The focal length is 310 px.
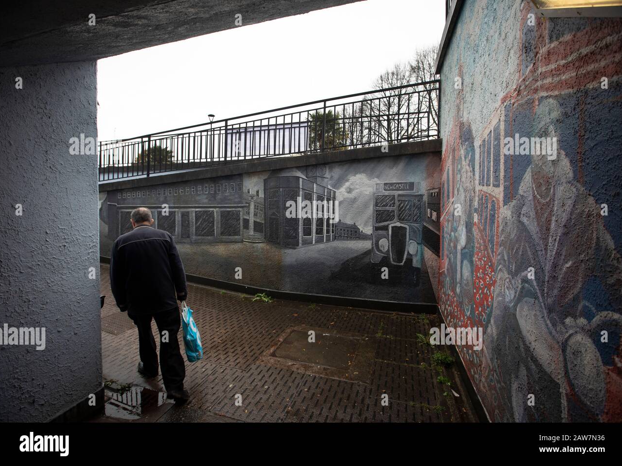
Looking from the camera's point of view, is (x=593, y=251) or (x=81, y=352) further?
(x=81, y=352)

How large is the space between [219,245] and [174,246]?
15.2 ft

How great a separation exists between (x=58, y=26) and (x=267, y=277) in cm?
599

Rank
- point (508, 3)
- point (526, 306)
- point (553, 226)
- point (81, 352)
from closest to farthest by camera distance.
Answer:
point (553, 226)
point (526, 306)
point (508, 3)
point (81, 352)

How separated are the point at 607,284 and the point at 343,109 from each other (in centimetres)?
645

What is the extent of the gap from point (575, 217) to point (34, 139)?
384 cm

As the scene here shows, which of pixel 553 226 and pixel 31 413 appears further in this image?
pixel 31 413

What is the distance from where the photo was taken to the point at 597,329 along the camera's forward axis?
1.35 meters

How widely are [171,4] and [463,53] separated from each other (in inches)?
153

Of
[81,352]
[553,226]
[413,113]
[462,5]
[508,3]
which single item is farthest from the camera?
[413,113]

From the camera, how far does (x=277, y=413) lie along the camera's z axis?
3.04 meters

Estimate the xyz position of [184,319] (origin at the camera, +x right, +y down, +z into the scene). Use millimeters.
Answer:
(-1342, 915, 3299)

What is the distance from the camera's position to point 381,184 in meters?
6.36

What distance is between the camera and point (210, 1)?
179 centimetres

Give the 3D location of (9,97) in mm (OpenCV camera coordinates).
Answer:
(-2364, -1065, 2436)

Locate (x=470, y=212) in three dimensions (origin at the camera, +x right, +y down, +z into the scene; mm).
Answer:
(1860, -237, 3609)

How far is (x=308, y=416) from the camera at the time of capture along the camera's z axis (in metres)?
3.00

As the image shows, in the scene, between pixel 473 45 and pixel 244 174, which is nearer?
pixel 473 45

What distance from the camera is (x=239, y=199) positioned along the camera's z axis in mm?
7684

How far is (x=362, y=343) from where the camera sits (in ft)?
15.6

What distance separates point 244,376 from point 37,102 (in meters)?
3.39

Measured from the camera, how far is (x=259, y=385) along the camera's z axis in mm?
3530
